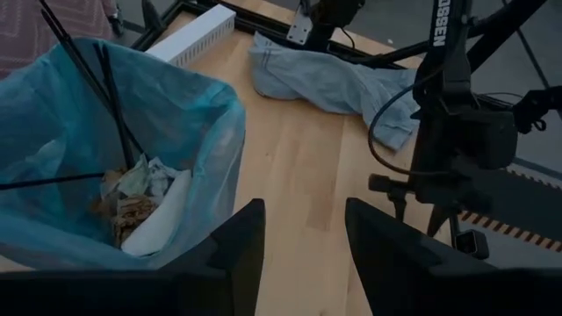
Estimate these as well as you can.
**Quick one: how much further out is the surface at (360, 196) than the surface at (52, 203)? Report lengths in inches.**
10.3 inches

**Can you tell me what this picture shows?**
A dark two-fingered gripper points over a wooden table that holds an open blue bag with crumpled scraps inside, a crumpled grey-blue cloth and black robotic equipment.

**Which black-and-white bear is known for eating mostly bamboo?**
The giant panda

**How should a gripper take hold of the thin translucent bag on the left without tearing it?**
Pinch its rim gently and lift slowly, keeping it clear of the thin dark rods.

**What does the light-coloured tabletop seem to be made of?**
Wood

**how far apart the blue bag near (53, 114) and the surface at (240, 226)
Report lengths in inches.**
11.5 inches

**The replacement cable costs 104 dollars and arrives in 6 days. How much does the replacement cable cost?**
The replacement cable costs 104 dollars.

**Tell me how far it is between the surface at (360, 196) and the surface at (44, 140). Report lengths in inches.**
19.0 inches

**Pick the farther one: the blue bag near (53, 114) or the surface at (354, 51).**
The surface at (354, 51)

